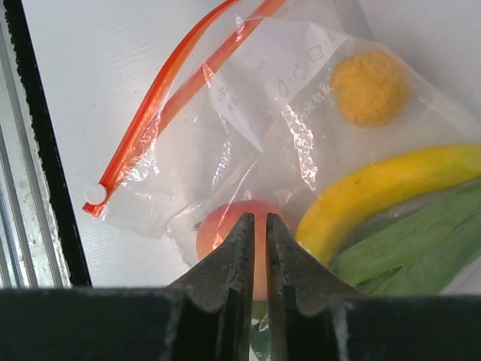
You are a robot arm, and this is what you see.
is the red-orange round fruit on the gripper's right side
nope

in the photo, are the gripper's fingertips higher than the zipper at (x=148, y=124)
Nope.

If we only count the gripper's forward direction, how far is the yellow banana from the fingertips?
8.3 cm from the fingertips.

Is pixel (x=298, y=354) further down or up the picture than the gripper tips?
Pixel (x=298, y=354) is further down in the picture.

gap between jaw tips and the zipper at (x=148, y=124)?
About 14.2 cm.

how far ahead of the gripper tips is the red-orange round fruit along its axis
The red-orange round fruit: 6.0 cm.

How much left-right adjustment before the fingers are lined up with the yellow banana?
From here, 8.9 cm to the right.

